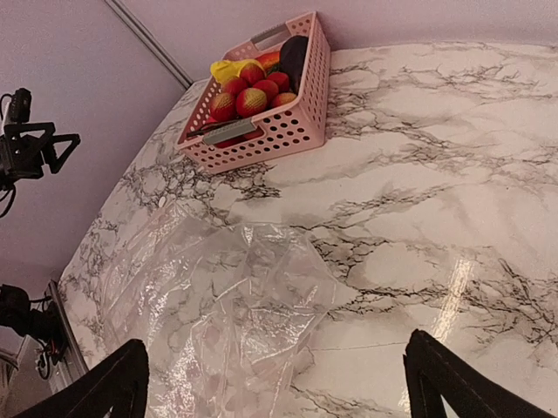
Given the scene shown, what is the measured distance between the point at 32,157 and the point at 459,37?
65.8 centimetres

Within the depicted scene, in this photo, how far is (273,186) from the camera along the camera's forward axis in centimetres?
38.6

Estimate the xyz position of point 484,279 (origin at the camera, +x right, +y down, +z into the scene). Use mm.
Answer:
(170, 59, 194)

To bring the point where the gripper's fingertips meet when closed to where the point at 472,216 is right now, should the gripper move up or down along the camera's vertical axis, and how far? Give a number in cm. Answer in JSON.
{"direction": "up", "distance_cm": 4.3}

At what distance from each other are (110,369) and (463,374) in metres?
0.100

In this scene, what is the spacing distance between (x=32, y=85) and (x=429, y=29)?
894 millimetres

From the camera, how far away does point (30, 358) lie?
531mm

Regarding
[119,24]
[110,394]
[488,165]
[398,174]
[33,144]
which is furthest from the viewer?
[119,24]

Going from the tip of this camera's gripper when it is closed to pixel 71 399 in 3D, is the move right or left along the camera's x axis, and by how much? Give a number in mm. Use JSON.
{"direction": "left", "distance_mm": 53}

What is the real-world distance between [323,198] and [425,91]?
0.648 ft

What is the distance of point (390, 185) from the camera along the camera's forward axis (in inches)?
11.56

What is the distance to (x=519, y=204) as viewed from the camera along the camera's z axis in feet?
0.670

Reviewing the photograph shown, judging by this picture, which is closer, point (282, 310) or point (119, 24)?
point (282, 310)

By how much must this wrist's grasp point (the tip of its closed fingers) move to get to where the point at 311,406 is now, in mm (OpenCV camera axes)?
(32, 116, 119)

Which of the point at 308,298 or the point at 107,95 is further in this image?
the point at 107,95

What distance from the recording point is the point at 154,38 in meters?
0.766

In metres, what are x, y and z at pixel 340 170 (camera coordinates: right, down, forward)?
(0.080, -0.042, 0.341)

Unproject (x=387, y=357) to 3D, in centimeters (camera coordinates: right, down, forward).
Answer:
(9.2, 12.0, 20.6)

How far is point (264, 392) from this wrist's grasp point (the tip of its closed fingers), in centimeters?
18.9

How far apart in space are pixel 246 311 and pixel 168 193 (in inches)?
12.13

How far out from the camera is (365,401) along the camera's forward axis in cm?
19.4

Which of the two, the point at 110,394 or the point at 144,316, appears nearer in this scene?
the point at 110,394

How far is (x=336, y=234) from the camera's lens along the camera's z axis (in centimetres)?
29.7

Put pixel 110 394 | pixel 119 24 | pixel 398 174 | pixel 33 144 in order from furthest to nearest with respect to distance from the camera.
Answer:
pixel 119 24
pixel 33 144
pixel 398 174
pixel 110 394

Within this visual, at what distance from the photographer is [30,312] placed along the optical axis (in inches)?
18.29

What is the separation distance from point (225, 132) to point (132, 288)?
0.286 meters

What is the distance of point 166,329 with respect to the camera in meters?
0.347
